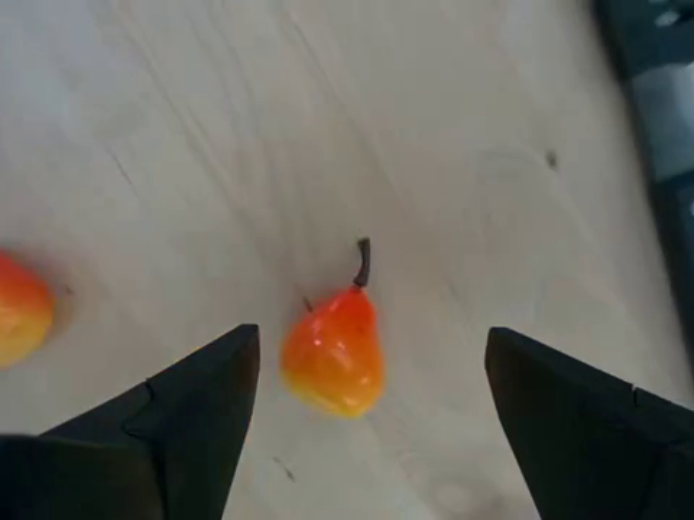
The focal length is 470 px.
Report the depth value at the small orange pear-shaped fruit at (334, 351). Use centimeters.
About 12.6cm.
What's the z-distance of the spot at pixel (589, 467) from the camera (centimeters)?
About 7.2cm.
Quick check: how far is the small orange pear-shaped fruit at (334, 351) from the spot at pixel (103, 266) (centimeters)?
About 7.9cm.
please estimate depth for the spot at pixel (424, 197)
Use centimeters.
About 14.3cm.
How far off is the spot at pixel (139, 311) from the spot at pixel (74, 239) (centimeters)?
About 3.0cm.
